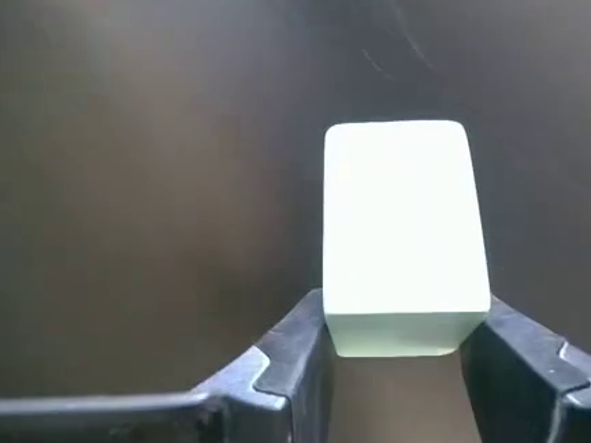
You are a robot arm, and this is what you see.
Say the depth of the point at (106, 338). (Unit: inches) Tell me briefly. Measured from the camera, the point at (106, 338) is 6.0 inches away.
Need depth of the point at (472, 335) from the camera. (Unit: inches) Tell me briefly. The point at (472, 335) lies at roughly 3.4 inches from the camera.
distance camera the point at (359, 44)
(Unit: inches) Tell me briefly. The point at (359, 44) has a depth from the camera of 5.6 inches.
Find the depth of the point at (186, 112). (Unit: inches) Tell me briefly. The point at (186, 112) has a depth from the camera of 5.7 inches.
Find the distance between the point at (468, 136) and the camera. (Unit: inches) Tell me briefly. The point at (468, 136) has a depth from the camera of 5.6 inches.
How far does the point at (580, 26) lie from the point of view of this shot, in inches? Tell me briefly. From the lens, the point at (580, 26) is about 5.4 inches away.
Please tell me the depth of the point at (89, 82) as seen from the camera. (Unit: inches) Tell me briefly. From the lens, the point at (89, 82) is about 5.7 inches away.
